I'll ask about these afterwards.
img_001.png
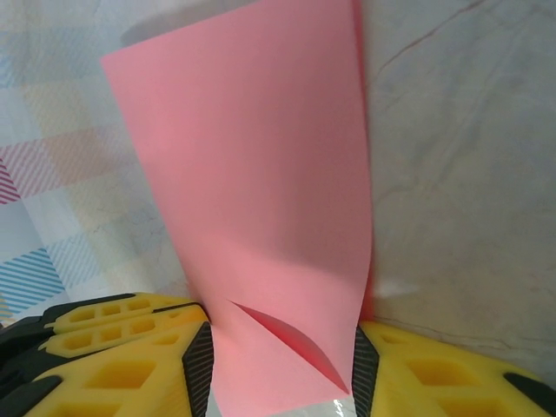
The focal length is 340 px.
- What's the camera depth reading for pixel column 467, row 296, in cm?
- Somewhere near 6.8 cm.
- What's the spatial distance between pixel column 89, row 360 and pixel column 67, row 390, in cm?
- Just about 1.0 cm.
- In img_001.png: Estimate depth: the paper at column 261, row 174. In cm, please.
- 9.7 cm, roughly.
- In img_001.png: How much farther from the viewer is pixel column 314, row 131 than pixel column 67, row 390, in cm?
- Estimated 2.0 cm.
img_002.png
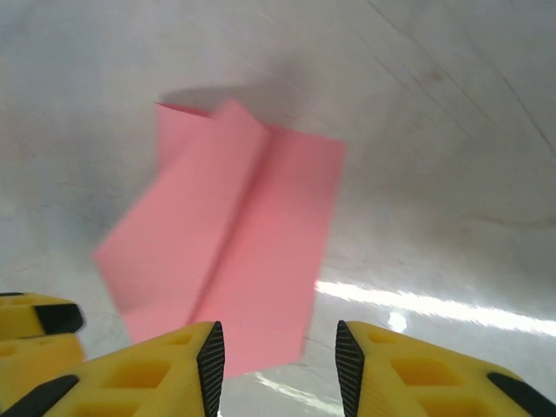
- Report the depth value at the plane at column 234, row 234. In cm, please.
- Close to 16.4 cm.
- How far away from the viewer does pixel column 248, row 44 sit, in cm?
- Looks like 13.6 cm.
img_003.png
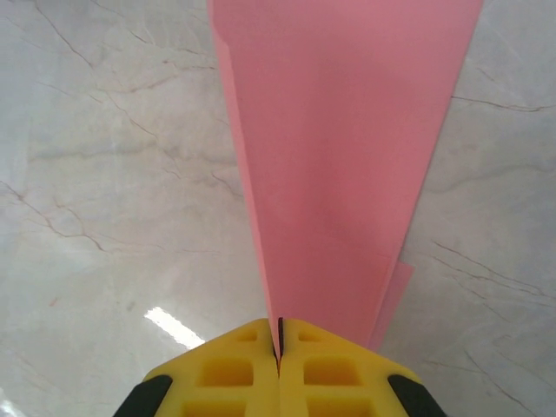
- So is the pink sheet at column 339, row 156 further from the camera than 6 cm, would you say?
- Yes.
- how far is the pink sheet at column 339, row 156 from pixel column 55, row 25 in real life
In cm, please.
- I get 15.5 cm.
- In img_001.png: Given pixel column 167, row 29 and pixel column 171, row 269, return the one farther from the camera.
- Pixel column 171, row 269, by depth.
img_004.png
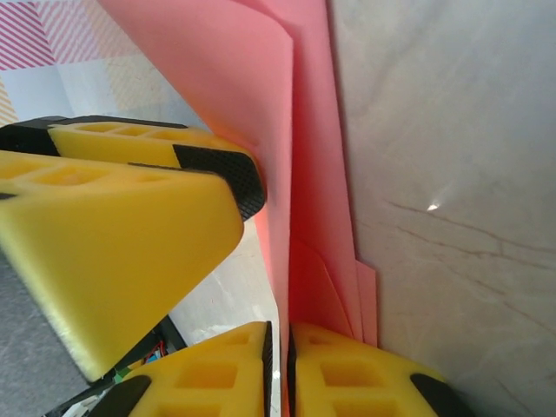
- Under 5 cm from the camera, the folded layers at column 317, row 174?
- No.
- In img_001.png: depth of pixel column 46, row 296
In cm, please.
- 57.2 cm, roughly.
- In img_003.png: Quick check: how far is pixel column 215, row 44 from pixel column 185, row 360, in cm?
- Close to 12.1 cm.
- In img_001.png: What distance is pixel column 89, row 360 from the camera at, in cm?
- I'd estimate 6.8 cm.
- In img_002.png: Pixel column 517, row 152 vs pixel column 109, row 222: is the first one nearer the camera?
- Yes.
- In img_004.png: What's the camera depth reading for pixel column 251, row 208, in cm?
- Close to 8.9 cm.
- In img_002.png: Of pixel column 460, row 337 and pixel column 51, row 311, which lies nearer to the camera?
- Pixel column 460, row 337 is in front.
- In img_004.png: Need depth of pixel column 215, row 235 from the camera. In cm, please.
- Roughly 6.8 cm from the viewpoint.
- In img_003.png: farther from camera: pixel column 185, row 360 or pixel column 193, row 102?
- Pixel column 193, row 102.
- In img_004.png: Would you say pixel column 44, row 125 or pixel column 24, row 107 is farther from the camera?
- Pixel column 24, row 107 is deeper.
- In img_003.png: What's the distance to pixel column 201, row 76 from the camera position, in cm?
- Its depth is about 13.8 cm.
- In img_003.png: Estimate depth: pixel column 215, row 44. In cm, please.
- Depth: 13.9 cm.
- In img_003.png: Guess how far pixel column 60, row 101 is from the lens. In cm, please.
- 15.6 cm from the camera.
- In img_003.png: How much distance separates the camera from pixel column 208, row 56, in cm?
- Roughly 13.9 cm from the viewpoint.
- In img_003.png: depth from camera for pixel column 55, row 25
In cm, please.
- I'd say 16.5 cm.
